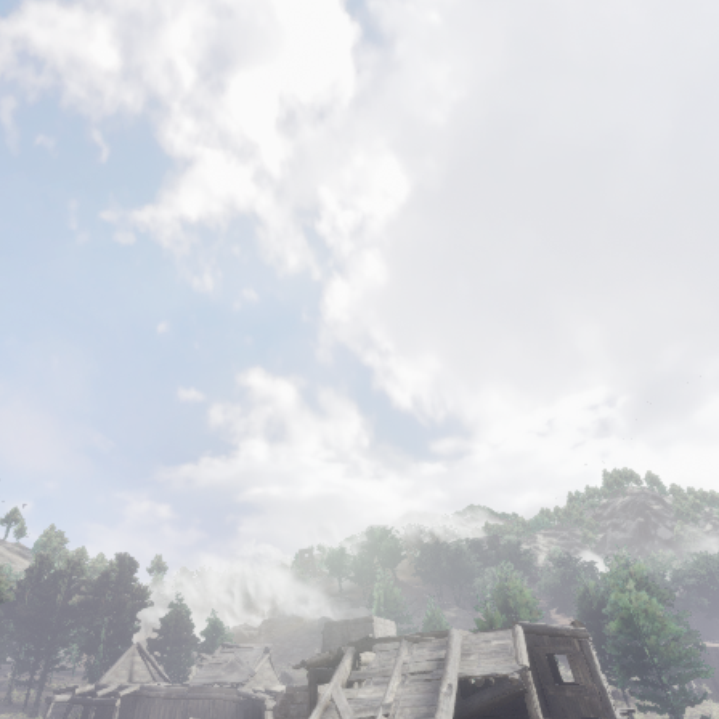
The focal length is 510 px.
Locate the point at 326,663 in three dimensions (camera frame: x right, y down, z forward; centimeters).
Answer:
(-167, 1342, 2356)

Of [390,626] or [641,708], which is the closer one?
[641,708]

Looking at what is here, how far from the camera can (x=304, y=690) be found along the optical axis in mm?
33370

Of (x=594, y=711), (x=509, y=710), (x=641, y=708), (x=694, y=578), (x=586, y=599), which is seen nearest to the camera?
(x=594, y=711)

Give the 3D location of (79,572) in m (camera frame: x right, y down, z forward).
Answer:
(-33.93, 25.61, 60.37)

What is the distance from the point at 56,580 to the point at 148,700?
25.2 metres

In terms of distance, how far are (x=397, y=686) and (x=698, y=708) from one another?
4280cm

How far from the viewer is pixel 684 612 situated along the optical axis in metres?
43.6

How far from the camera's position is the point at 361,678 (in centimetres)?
2070

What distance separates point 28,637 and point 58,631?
3.02 metres

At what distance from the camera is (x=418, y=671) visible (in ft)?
65.9

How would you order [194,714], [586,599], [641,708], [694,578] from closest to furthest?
[641,708] → [194,714] → [586,599] → [694,578]

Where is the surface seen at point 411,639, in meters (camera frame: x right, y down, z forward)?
(1.93, 11.58, 22.36)

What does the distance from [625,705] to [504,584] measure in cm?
1896

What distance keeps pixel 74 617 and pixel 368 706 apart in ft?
179

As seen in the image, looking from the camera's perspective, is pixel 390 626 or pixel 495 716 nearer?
pixel 495 716

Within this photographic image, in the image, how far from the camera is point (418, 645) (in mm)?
21991

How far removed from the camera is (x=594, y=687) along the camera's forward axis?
20.1 meters

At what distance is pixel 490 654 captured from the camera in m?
20.2

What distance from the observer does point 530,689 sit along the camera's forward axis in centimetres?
1866

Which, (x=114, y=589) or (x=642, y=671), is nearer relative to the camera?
(x=642, y=671)

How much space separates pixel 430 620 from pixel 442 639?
28397 millimetres

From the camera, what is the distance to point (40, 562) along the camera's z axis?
67925 millimetres
